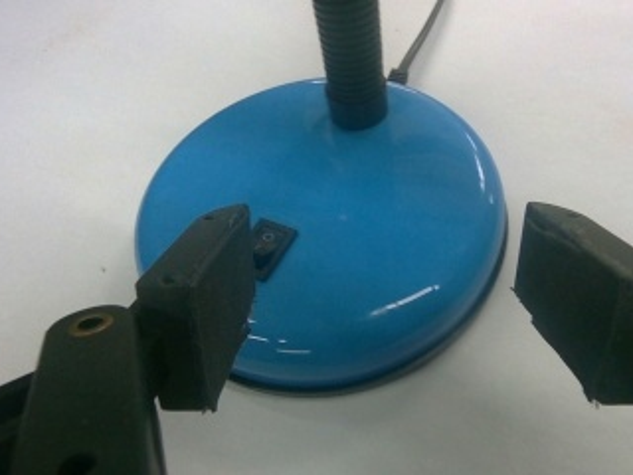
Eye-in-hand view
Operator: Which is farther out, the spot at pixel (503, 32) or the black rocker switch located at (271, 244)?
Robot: spot at pixel (503, 32)
